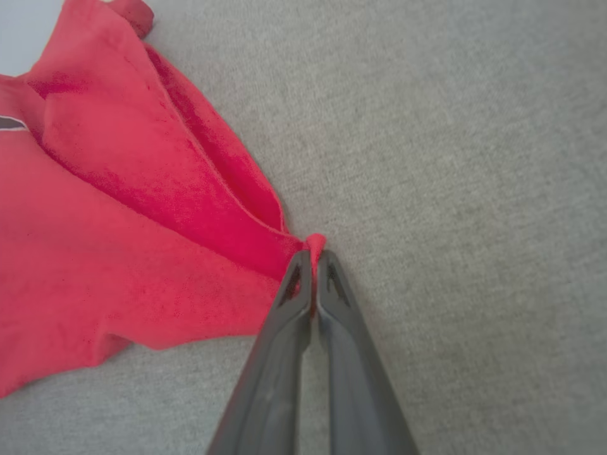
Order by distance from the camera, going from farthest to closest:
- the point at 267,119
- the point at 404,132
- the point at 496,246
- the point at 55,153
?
the point at 55,153
the point at 267,119
the point at 404,132
the point at 496,246

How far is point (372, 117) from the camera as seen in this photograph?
11.4 cm

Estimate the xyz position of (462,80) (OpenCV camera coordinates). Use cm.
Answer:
(5.4, -5.0, 10.4)

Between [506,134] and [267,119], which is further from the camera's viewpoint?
[267,119]

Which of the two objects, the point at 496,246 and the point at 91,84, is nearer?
the point at 496,246

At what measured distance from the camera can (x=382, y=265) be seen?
0.323 feet

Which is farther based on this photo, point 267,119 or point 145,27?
point 145,27

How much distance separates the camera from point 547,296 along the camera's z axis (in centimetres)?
7.9

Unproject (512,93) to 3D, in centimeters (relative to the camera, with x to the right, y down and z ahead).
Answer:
(6.7, -4.3, 9.7)

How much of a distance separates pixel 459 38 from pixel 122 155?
0.492ft

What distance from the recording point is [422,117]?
10.7 centimetres

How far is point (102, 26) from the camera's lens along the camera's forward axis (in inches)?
7.17

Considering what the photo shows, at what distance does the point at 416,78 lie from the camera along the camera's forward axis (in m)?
0.11

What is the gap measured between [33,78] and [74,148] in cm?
7.2

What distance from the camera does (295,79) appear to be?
13.1 centimetres

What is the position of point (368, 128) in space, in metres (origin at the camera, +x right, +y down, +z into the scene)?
(0.024, -0.036, 0.113)

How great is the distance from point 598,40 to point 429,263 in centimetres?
8.7

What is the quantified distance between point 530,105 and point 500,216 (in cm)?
3.7

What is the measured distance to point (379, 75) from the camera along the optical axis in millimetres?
117

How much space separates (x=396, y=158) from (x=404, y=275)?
41 mm

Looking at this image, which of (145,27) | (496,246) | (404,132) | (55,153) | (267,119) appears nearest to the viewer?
(496,246)

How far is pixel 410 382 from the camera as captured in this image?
86mm

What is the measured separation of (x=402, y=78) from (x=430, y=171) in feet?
0.12
